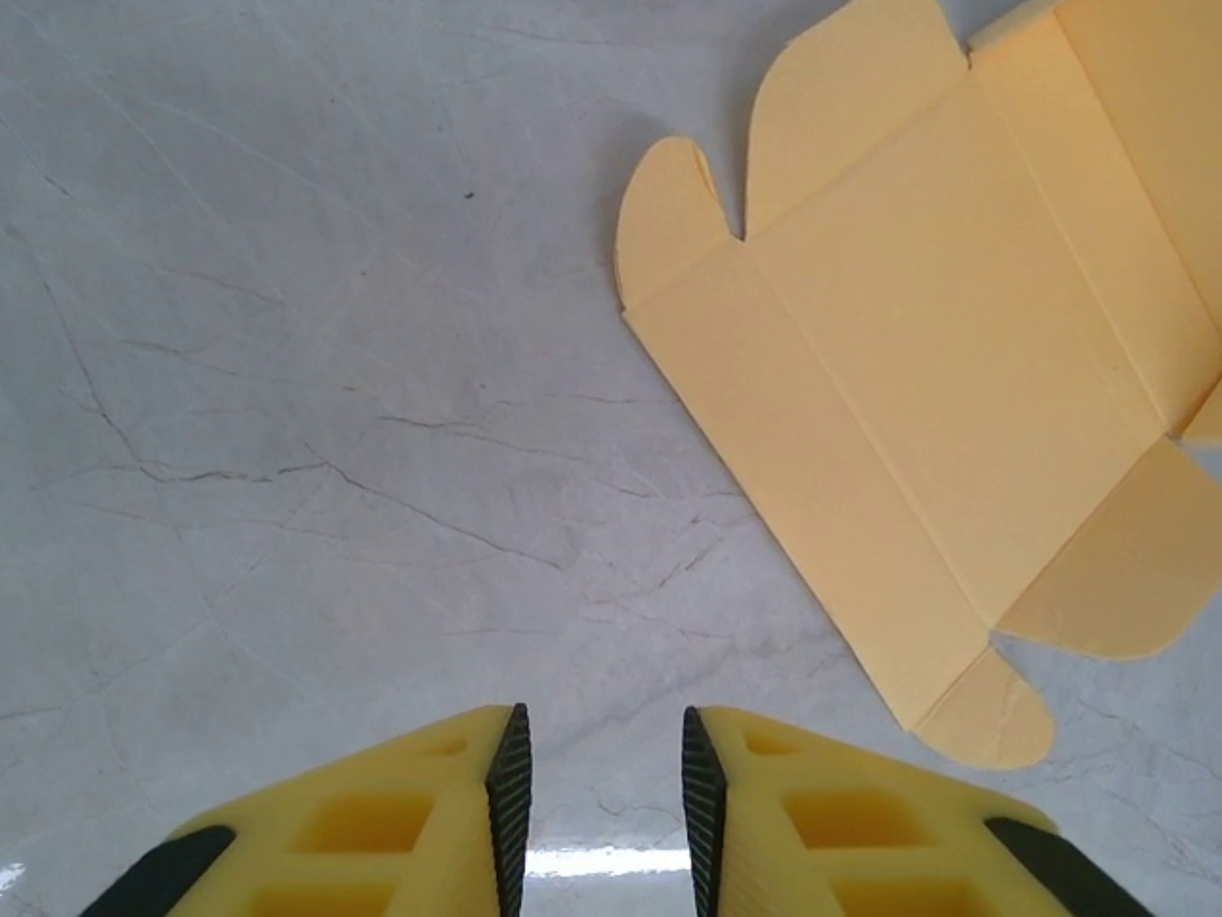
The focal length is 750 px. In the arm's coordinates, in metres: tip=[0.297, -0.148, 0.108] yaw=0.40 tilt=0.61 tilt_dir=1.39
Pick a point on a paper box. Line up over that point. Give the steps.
Paper box: pixel (948, 358)
Where the gripper would land: (466, 627)
Gap right in the picture ≈ 0.143 m
Gap up in the picture ≈ 0.071 m
Picture right, in the arm's axes = (cos(yaw), sin(yaw)) = (cos(0.40), sin(0.40)) = (0.921, 0.389)
Picture up, in the arm's axes = (-sin(yaw), cos(yaw)) = (-0.389, 0.921)
Move = gap right * picture right + gap up * picture up = 0.143 * (0.921, 0.389) + 0.071 * (-0.389, 0.921) = (0.104, 0.121) m
New position = tip + move = (0.297, -0.148) + (0.104, 0.121) = (0.401, -0.027) m
Distance to move = sqrt(0.104^2 + 0.121^2) = 0.160 m
Lined up to begin with (within 0.02 m)? 0.160 >= 0.02, so no
